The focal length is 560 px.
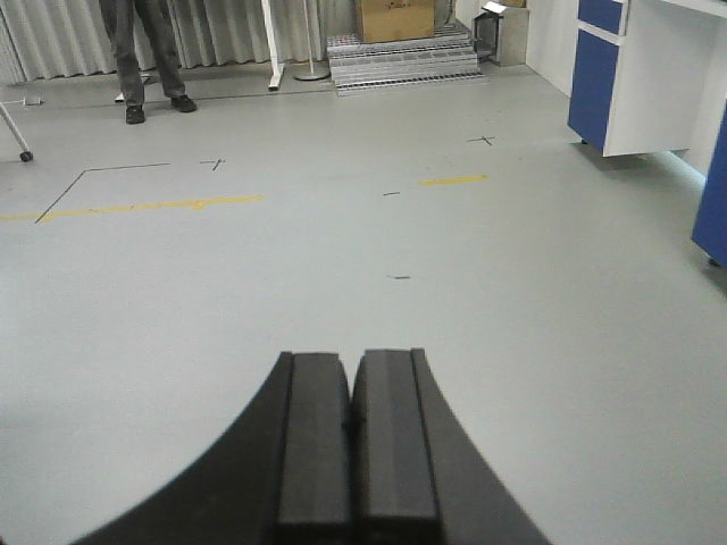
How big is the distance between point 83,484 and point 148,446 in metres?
0.139

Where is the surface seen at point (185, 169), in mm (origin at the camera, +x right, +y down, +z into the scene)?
(-773, -367, 2642)

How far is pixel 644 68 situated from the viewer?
2.015 meters

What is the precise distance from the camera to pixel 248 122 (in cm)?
320.3

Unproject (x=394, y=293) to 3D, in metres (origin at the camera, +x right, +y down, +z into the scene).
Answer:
(0.132, 0.136, 1.658)

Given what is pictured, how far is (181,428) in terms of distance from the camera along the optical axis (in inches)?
49.97

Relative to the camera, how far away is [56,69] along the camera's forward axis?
4.369 m

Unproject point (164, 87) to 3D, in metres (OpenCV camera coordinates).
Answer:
(-1.132, -0.973, 3.430)

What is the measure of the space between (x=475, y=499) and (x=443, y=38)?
3.978 metres

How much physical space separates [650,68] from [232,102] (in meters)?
2.401

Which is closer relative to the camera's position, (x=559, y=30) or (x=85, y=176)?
(x=85, y=176)

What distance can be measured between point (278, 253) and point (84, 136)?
189.6 centimetres

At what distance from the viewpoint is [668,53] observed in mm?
1990

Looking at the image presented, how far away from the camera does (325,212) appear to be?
7.055 feet

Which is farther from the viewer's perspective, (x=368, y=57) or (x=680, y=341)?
(x=368, y=57)

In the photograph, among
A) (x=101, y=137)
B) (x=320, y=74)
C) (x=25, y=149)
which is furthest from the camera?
(x=320, y=74)

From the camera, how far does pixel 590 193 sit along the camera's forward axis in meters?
2.117

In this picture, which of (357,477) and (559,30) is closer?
(357,477)

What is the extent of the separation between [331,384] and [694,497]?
1.191m

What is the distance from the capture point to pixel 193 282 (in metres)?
1.796

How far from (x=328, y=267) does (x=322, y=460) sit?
1.715 metres

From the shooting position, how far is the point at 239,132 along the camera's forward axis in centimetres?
305.3

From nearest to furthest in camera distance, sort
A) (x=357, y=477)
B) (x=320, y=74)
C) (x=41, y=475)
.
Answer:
(x=357, y=477)
(x=41, y=475)
(x=320, y=74)
